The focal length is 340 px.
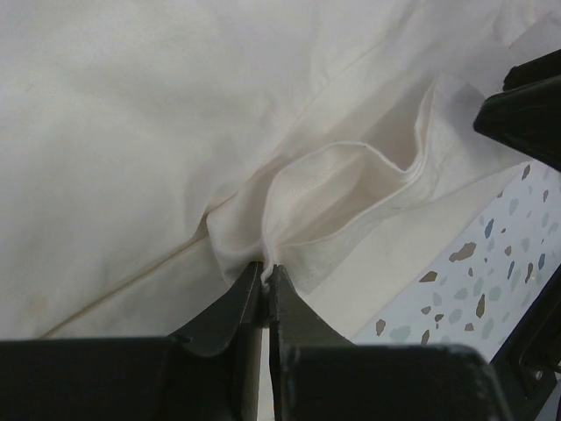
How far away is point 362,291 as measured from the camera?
0.203m

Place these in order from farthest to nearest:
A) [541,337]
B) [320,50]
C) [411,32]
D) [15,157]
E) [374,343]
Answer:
[541,337]
[374,343]
[411,32]
[320,50]
[15,157]

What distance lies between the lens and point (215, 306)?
0.095 m

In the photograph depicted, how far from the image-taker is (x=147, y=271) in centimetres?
14.1

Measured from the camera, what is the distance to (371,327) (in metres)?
0.214

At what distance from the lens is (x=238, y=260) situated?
0.140 metres

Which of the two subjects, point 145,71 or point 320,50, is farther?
point 320,50

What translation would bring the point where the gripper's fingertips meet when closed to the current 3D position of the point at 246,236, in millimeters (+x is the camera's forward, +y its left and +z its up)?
(-5, 8, 15)

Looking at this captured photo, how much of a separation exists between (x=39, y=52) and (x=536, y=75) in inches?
8.37

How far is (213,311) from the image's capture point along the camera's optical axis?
0.091 meters

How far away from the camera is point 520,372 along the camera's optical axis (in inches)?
12.25

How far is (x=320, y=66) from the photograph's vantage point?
0.164 meters

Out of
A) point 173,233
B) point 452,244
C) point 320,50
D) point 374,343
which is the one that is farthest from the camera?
point 452,244

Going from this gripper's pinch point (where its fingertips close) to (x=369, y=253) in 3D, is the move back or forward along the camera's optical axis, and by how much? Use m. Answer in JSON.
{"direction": "forward", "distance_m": 0.053}

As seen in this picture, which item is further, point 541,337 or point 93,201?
point 541,337

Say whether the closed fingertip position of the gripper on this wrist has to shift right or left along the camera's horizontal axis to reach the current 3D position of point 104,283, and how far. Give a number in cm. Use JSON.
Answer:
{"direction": "left", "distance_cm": 6.2}

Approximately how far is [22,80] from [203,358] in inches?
4.64

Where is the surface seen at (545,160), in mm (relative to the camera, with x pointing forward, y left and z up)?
(131, -101, 20)

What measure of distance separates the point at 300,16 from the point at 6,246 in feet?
0.485

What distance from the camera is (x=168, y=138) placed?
0.135 meters

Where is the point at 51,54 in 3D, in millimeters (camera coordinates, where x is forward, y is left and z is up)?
(112, 78, 52)

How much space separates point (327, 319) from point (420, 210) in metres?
0.092

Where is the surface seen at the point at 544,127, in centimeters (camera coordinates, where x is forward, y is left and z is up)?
(12.7, -9.7, 3.2)

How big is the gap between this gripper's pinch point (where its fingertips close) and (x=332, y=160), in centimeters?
5.8

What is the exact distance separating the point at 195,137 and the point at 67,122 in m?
0.044

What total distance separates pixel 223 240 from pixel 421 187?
96mm

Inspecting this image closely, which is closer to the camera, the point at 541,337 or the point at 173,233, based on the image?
the point at 173,233
